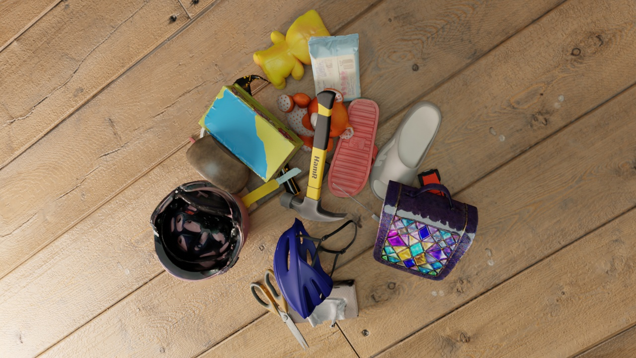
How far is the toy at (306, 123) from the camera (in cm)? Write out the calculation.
Edges: (279, 109), (347, 109)
Physical size parallel to the image plane: about 16.0 cm
Size in pixels = 347 - 279 = 68 px
Focal length: about 460 px
Distance = focal length * physical size / size in pixels = 460 * 16.0 / 68 = 108.2 cm
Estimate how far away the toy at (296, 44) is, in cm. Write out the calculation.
Edges: (264, 72), (325, 25)
Physical size parallel to the image plane: about 18.5 cm
Size in pixels = sqrt((325 - 264)^2 + (72 - 25)^2) = 77 px
Distance = focal length * physical size / size in pixels = 460 * 18.5 / 77 = 110.5 cm
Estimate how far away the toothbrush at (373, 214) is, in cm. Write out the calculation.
Edges: (333, 183), (379, 221)
Physical size parallel to the image plane: about 14.4 cm
Size in pixels = sqrt((379 - 333)^2 + (221 - 183)^2) = 60 px
Distance = focal length * physical size / size in pixels = 460 * 14.4 / 60 = 110.4 cm
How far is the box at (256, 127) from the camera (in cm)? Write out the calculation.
Edges: (214, 99), (287, 162)
Physical size parallel to the image plane: about 22.6 cm
Size in pixels = sqrt((287 - 214)^2 + (162 - 99)^2) = 96 px
Distance = focal length * physical size / size in pixels = 460 * 22.6 / 96 = 108.3 cm
